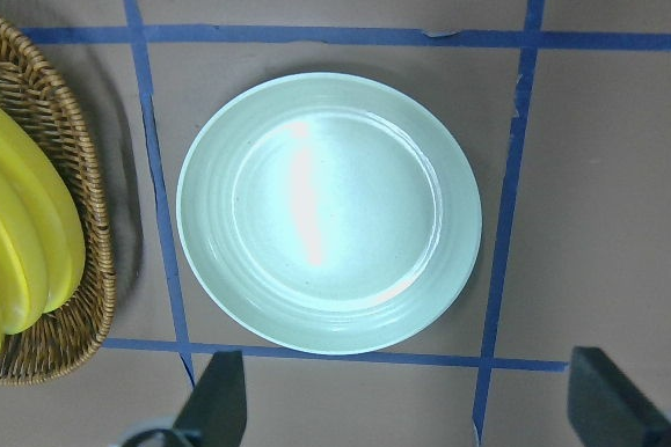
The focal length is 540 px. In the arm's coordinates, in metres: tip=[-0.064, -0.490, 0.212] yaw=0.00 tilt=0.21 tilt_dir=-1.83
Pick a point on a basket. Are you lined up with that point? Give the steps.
Basket: at (27, 87)
Where the gripper would land: (408, 164)
Gap right in the picture ≈ -0.240 m
Gap up in the picture ≈ 0.051 m
Picture right, in the arm's axes = (cos(yaw), sin(yaw)) = (cos(0.00), sin(0.00)) = (1.000, 0.000)
Picture up, in the arm's axes = (-sin(yaw), cos(yaw)) = (0.000, 1.000)
Move = gap right * picture right + gap up * picture up = -0.240 * (1.000, 0.000) + 0.051 * (0.000, 1.000) = (-0.240, 0.051) m
Target = tip + move = (-0.064, -0.490) + (-0.240, 0.051) = (-0.304, -0.439) m
Distance to move = sqrt((-0.240)^2 + 0.051^2) = 0.245 m
Lined up (within 0.02 m)? 0.245 >= 0.02, so no
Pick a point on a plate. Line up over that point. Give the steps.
Plate: at (328, 207)
Where the gripper would land: (408, 164)
Gap right in the picture ≈ -0.053 m
Gap up in the picture ≈ -0.031 m
Picture right, in the arm's axes = (cos(yaw), sin(yaw)) = (cos(0.00), sin(0.00)) = (1.000, 0.000)
Picture up, in the arm's axes = (-sin(yaw), cos(yaw)) = (0.000, 1.000)
Move = gap right * picture right + gap up * picture up = -0.053 * (1.000, 0.000) + (-0.031) * (0.000, 1.000) = (-0.053, -0.031) m
Target = tip + move = (-0.064, -0.490) + (-0.053, -0.031) = (-0.117, -0.521) m
Distance to move = sqrt((-0.053)^2 + (-0.031)^2) = 0.061 m
Lined up to begin with (within 0.02 m)? 0.061 >= 0.02, so no
